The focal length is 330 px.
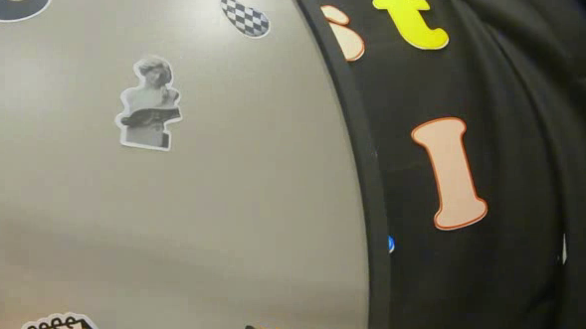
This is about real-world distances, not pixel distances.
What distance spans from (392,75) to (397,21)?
0.236 m

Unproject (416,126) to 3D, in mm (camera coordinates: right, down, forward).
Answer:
(340, -118, 816)

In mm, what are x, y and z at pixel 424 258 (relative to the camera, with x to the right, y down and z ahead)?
(358, 247, 751)

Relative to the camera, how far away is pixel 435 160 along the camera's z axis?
2.611 feet

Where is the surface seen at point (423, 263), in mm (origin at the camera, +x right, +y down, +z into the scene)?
(358, 261, 749)

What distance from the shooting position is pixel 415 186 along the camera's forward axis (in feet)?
2.576

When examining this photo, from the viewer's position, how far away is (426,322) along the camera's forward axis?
71.9 centimetres

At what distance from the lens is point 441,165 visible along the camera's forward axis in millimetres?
792

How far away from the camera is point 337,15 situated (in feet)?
2.934

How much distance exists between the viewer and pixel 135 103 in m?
0.177

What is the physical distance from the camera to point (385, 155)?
0.801 meters

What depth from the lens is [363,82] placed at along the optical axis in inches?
33.15

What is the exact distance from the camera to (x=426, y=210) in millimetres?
773
